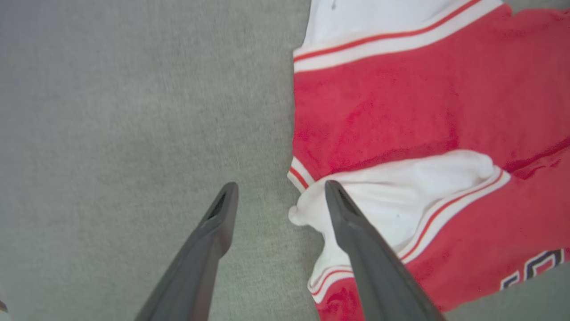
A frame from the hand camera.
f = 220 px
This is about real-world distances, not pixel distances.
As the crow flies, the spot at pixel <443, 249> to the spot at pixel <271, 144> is 5.9 inches.
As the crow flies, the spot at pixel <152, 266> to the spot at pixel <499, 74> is 12.8 inches.
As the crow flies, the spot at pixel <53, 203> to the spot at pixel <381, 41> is 12.7 inches.
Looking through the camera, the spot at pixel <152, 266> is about 7.3 inches away.
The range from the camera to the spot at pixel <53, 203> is 7.7 inches.
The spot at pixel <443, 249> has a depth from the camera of 6.2 inches.
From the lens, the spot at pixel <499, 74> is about 6.4 inches away.
